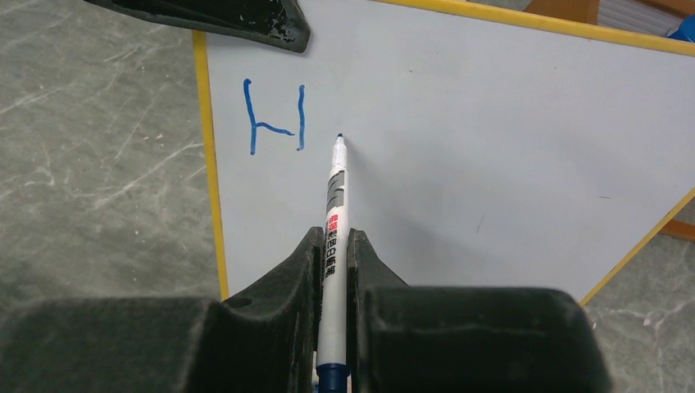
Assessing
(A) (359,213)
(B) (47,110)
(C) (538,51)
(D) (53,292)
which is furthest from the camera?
(B) (47,110)

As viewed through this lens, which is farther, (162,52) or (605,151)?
(162,52)

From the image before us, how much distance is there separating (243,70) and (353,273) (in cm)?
13.5

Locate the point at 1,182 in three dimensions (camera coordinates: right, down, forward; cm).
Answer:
(-33.6, -1.1, 33.5)

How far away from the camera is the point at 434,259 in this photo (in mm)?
295

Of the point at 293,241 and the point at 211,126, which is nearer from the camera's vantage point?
the point at 211,126

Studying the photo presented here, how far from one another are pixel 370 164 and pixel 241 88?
0.090 m

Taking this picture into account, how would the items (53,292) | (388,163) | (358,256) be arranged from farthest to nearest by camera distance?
(53,292) > (388,163) > (358,256)

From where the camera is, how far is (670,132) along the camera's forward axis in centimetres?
23.0

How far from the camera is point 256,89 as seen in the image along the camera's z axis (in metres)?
0.196

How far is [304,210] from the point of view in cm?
25.2

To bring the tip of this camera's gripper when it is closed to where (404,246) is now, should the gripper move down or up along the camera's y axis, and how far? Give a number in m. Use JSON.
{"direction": "down", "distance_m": 0.022}

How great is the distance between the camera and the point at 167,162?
36.9cm

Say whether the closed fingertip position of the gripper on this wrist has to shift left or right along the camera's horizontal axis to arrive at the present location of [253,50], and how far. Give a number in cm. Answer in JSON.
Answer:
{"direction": "left", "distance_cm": 4.6}

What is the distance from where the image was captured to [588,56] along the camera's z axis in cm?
19.4

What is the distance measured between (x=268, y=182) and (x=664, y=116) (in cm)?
25.6

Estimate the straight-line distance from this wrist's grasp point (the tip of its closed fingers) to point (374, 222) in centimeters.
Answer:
11.6

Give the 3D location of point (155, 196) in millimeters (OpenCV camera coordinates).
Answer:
(-202, 2, 358)

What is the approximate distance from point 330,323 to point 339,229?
4.2cm

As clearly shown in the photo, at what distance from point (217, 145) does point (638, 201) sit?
30.6 centimetres

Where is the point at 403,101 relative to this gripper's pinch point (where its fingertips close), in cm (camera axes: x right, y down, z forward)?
(3.4, -7.3, 5.7)

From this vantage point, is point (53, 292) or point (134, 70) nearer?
point (53, 292)

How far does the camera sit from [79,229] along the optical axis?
33.8 centimetres

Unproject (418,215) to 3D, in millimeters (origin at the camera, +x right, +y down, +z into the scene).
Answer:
(47, 15, 263)

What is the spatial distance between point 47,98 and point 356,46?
14.38 inches

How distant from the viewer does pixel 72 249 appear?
0.333 m

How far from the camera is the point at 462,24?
0.180 meters
